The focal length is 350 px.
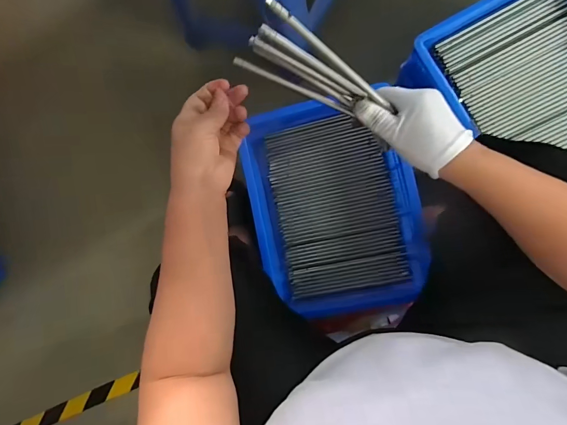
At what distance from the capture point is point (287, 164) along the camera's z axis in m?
0.76

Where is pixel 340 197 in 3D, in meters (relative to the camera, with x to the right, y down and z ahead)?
(0.119, -0.032, 0.758)

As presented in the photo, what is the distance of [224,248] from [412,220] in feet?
1.45

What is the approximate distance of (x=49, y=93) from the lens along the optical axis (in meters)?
1.24

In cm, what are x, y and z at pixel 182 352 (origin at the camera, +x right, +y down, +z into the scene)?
(-10.1, 13.9, 33.7)

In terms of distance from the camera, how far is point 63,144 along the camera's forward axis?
4.346ft

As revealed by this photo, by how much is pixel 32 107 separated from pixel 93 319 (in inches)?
33.96

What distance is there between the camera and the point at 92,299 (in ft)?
4.54

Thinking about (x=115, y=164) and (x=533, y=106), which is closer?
(x=533, y=106)

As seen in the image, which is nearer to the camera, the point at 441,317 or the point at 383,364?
the point at 383,364

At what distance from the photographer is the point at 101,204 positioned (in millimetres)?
1446

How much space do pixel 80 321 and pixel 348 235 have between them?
1.18 m

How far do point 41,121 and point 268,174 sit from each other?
41.22 inches

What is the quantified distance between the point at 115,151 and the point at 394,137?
4.614 feet

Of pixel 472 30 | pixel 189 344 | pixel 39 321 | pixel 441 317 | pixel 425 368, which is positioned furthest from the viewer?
pixel 39 321

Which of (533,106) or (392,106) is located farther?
(533,106)

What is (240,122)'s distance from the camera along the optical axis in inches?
15.85

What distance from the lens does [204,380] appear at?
340mm

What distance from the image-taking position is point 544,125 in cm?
76.2

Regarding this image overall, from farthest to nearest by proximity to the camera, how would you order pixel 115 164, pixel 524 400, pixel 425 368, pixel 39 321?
pixel 115 164 → pixel 39 321 → pixel 425 368 → pixel 524 400

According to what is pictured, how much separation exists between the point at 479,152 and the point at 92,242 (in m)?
1.47

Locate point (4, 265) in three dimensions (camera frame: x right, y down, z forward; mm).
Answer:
(-962, 184, 1123)

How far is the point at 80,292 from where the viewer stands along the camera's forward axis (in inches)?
52.80
